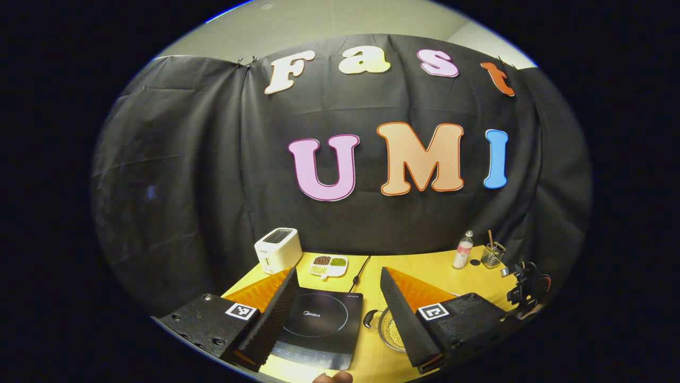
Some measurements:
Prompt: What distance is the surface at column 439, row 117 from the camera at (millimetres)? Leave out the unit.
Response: 505

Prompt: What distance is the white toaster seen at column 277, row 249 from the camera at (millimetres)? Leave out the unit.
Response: 555

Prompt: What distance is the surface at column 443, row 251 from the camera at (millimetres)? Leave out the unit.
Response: 663

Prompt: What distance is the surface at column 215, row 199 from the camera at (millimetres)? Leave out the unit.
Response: 652

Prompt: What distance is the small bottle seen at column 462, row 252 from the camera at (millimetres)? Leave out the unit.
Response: 485

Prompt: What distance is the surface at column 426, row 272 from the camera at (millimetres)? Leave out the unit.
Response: 549

